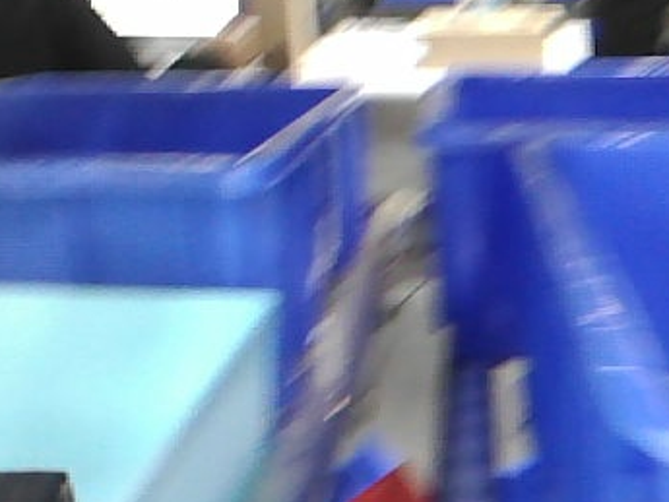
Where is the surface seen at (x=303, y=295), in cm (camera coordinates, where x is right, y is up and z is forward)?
(-1.9, -2.8, 60.3)

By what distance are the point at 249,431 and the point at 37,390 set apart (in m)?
0.10

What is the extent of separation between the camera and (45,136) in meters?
0.92

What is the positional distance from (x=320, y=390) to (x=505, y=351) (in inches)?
6.73

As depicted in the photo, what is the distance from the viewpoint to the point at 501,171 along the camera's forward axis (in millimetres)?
658

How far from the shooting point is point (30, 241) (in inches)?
20.78

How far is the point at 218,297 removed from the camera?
1.615ft

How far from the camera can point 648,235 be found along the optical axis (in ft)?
1.94

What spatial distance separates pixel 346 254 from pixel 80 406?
0.36m

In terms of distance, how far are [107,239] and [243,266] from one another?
73 mm

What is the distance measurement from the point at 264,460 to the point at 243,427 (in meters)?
0.04

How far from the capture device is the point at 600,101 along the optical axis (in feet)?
2.85

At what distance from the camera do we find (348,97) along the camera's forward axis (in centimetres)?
82.0

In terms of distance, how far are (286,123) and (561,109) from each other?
252mm

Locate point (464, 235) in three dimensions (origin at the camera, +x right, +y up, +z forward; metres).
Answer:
(0.094, 0.011, 0.687)

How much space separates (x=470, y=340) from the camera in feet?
2.33

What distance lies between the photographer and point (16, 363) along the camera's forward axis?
18.73 inches

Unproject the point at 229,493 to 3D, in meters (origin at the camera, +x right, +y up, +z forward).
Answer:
(-0.048, -0.111, 0.442)
